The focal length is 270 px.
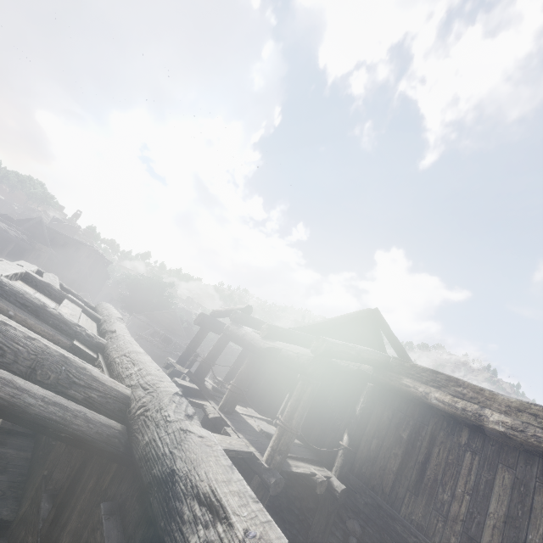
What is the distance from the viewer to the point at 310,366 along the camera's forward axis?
581 cm

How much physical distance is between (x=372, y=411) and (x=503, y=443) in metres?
2.47

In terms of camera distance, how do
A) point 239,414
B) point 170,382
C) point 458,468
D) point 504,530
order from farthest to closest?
point 239,414, point 458,468, point 504,530, point 170,382

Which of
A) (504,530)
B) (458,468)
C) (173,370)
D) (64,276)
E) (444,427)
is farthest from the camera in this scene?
(64,276)

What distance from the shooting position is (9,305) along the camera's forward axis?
147 inches

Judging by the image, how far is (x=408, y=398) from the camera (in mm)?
6180

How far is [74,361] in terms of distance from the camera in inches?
99.6

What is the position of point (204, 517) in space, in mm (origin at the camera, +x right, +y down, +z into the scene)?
(-344, 1268, 1401)

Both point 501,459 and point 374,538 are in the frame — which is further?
point 374,538

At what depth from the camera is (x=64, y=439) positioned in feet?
7.05

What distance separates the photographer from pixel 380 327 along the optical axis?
44.6 ft

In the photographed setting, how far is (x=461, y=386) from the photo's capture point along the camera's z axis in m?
5.65

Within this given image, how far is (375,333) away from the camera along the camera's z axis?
14367 millimetres

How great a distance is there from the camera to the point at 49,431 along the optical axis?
2086mm

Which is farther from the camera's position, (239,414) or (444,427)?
(239,414)

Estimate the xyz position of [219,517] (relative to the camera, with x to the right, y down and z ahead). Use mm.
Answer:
(-264, 1240, 1371)

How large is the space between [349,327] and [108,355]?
11324 millimetres

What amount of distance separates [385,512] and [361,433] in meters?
1.44

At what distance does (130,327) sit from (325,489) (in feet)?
141

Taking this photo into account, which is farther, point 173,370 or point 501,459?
point 173,370

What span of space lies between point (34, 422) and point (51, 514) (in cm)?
198

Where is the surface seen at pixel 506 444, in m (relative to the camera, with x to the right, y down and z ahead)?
(4.10, 3.02, 4.75)

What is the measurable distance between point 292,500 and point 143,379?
634 cm
